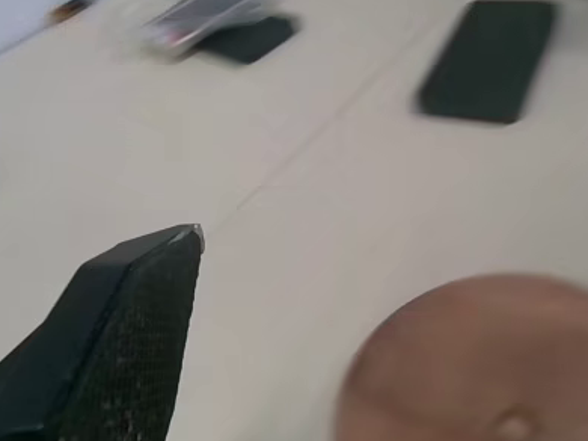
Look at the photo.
Input: Where along the depth axis is the spot at pixel (213, 58), counting from the camera?
Output: about 500 mm
Input: Where along the depth axis is the spot at pixel (276, 79), counting from the camera?
Output: about 452 mm
Input: Where along the depth axis is the spot at pixel (499, 423), counting from the camera?
Output: about 210 mm
